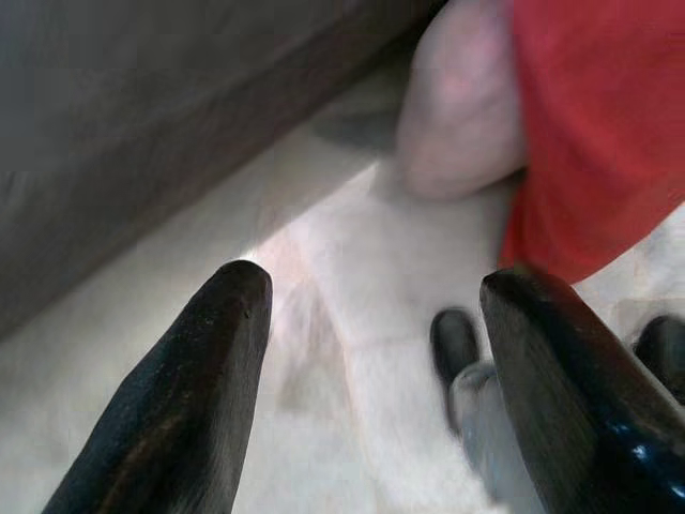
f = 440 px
Tell me if point (423, 280) is nearer to the camera than 0.4 m.
=> no
Give an estimate of the distance between the pale inner cushion located at (460, 101) and point (510, 381). Answer in m.
=> about 0.303 m
is the pale inner cushion located at (460, 101) closer than 0.17 m to the camera
=> no
How far is point (120, 171) from where the picture was taken in m?
=> about 0.315 m
Estimate the distance from the camera to point (510, 381). Answer in m.
=> about 0.088 m
Find the depth of point (250, 245). Answer in m.
=> about 0.657 m
